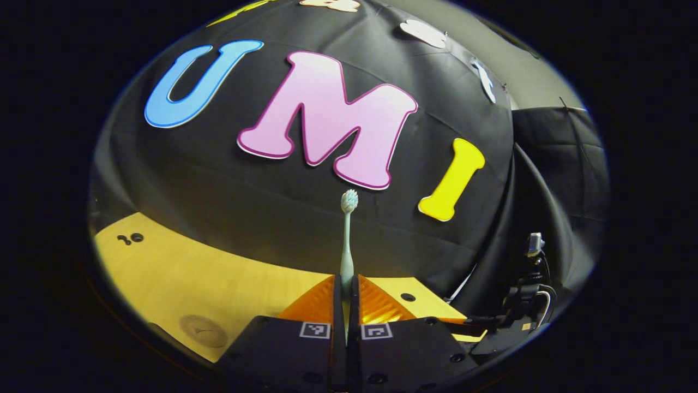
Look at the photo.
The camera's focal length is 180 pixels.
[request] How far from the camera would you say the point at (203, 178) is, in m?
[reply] ~0.297 metres
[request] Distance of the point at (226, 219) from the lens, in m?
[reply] ~0.357 metres
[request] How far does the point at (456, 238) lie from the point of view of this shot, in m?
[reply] ~0.591 metres
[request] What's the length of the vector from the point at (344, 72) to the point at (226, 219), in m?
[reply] ~0.495 metres
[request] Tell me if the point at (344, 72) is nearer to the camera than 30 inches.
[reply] Yes
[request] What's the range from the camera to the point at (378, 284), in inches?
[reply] ~20.8 inches
